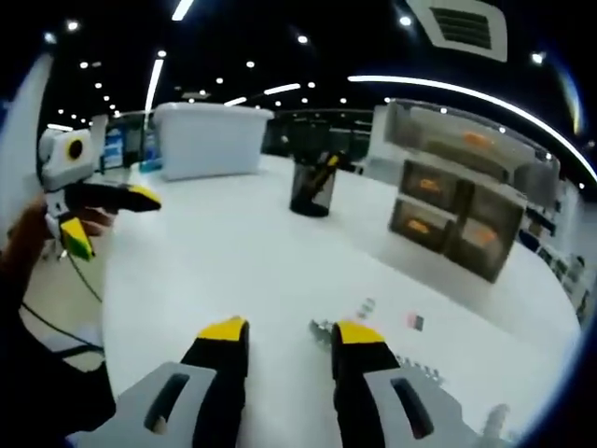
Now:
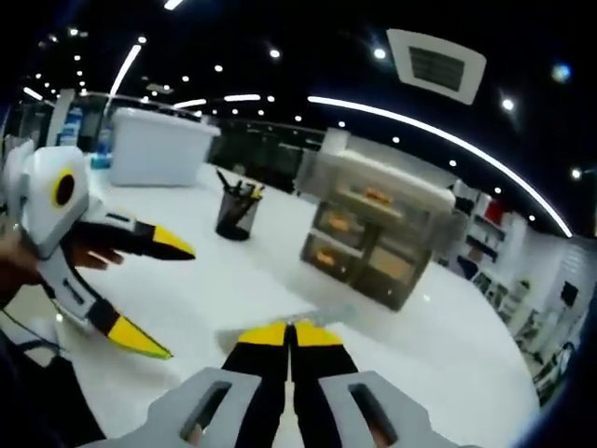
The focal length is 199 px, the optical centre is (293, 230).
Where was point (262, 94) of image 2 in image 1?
[302, 82]
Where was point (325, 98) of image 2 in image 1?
[365, 76]
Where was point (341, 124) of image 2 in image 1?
[387, 100]
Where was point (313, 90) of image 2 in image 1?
[352, 69]
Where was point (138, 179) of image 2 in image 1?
[193, 172]
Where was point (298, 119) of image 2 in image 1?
[343, 101]
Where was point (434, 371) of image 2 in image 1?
out of view
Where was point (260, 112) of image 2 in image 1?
[304, 100]
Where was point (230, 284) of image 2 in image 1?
[320, 262]
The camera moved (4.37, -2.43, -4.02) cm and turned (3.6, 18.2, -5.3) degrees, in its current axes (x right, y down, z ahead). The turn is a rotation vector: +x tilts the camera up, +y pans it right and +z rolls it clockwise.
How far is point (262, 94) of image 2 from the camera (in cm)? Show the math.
Match in image 1: (302, 82)
Lens distortion: too large to triangulate
Depth by eye ≈ 405.7 cm
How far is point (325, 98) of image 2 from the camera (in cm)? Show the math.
Match in image 1: (365, 76)
Lens distortion: too large to triangulate
Depth by eye ≈ 339.2 cm
